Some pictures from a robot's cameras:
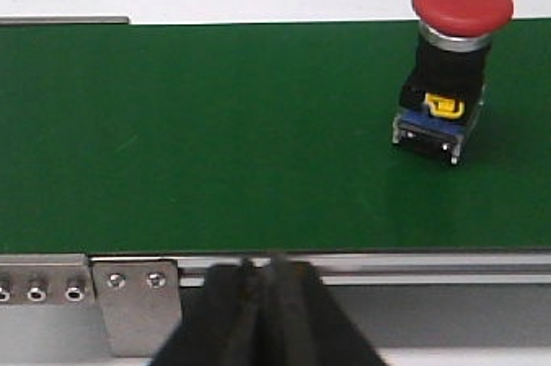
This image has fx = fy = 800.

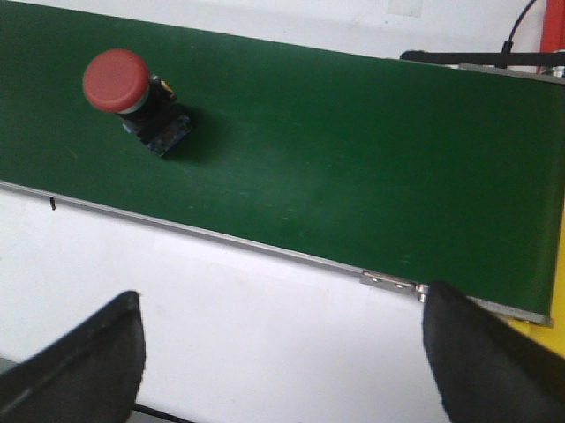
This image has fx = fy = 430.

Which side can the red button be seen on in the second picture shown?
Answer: Left
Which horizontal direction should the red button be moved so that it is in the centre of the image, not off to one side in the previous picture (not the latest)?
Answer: Left
